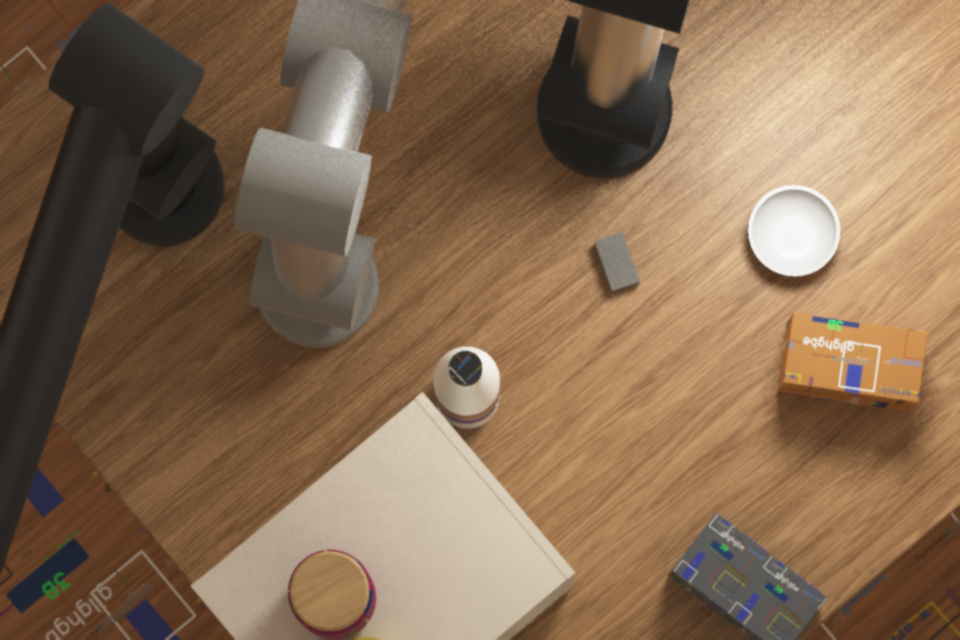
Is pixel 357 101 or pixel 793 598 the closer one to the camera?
pixel 357 101

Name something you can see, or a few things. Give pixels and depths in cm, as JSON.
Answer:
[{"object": "bottle", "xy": [467, 387], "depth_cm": 318.8}, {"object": "box", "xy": [852, 362], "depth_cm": 331.6}]

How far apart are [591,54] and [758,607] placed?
1.771ft

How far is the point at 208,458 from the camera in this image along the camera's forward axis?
3.38 m

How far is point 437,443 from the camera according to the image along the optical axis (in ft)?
10.30

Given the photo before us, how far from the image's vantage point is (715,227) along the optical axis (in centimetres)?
341.2

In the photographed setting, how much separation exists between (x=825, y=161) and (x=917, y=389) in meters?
0.25

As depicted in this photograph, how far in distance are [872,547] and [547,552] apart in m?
0.39

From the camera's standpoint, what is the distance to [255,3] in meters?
3.44

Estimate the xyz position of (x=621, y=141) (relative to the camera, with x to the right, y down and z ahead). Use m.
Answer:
(0.133, -0.168, 3.388)

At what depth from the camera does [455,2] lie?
3.44 metres

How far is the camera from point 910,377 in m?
3.31

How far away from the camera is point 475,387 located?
3.20 metres

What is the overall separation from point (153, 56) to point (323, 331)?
492 mm

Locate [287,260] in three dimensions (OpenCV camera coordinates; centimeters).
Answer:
(-16.8, -5.2, 314.1)

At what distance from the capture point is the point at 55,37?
414.9cm

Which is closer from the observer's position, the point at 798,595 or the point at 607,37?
the point at 607,37

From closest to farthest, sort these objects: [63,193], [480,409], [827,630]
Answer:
[63,193] → [480,409] → [827,630]
